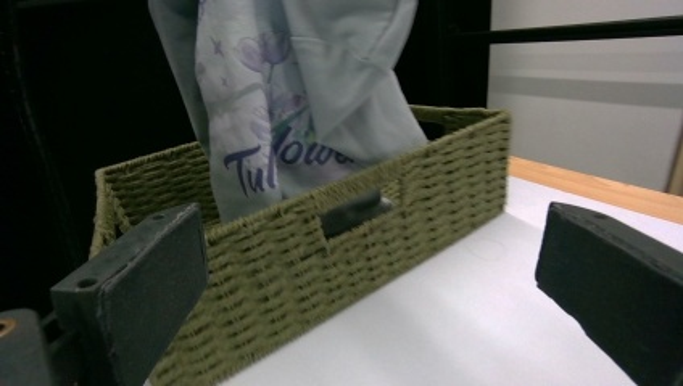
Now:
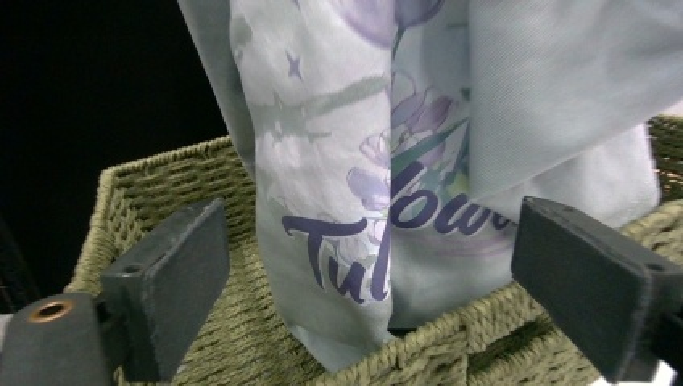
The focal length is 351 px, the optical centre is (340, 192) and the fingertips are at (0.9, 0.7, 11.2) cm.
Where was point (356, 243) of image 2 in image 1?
[257, 158]
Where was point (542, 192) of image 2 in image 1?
[356, 139]
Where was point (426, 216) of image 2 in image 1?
[298, 155]
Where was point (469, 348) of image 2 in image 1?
[317, 209]
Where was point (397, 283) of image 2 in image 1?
[288, 193]
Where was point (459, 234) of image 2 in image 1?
[318, 164]
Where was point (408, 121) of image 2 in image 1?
[281, 106]
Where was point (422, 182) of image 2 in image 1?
[293, 137]
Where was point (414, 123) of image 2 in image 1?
[284, 107]
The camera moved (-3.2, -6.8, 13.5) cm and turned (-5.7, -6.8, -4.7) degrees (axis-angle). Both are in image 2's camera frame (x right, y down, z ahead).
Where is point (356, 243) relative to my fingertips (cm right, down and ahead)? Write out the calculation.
Same point in image 1: (257, 158)
Lens distortion: small
With the camera's turn undone = (257, 158) rotated by (5.7, 6.8, 4.7) degrees = (303, 118)
Disparity in y = 118 - 243 = -125 px
Pixels from centre = 118 - 192 = -74 px
Depth = (focal length × move down - pixels from centre × move ahead) / disparity = (351 × (-6.8) - (-74) × 13.5) / (-125) = (-2386.8 - (-999)) / (-125) = -1387.8 / (-125) = 11.1 cm
Right of the camera = (x - centre x) × depth / focal length = (356 - 340) × 11.1 / 351 = 0.5 cm
Down from the camera = (y - centre y) × depth / focal length = (243 - 192) × 11.1 / 351 = 1.6 cm
Offset = (right, down, depth) - fingertips = (0.5, 1.6, 11.1) - (0.9, 0.7, 11.2) = (-0.4, 0.9, -0.1) cm
If I closed now, would that point be between the fingertips? yes
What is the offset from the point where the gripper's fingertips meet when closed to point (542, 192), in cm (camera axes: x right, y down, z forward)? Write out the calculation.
Same point in image 1: (356, 139)
Lens distortion: small
With the camera's turn undone = (356, 139) rotated by (5.7, 6.8, 4.7) degrees = (405, 105)
Disparity in x = 405 - 542 = -137 px
Pixels from centre = 405 - 340 = 65 px
Depth = (focal length × move right - pixels from centre × move ahead) / disparity = (351 × (-3.2) - 65 × 13.5) / (-137) = (-1123.2 - 877.5) / (-137) = -2000.7 / (-137) = 14.6 cm
Right of the camera = (x - centre x) × depth / focal length = (542 - 340) × 14.6 / 351 = 8.4 cm
Down from the camera = (y - centre y) × depth / focal length = (192 - 192) × 14.6 / 351 = 0.0 cm
Offset = (right, down, depth) - fingertips = (8.4, 0.0, 14.6) - (0.9, 0.7, 11.2) = (7.5, -0.7, 3.4) cm
If I closed now, would that point be between the fingertips? no
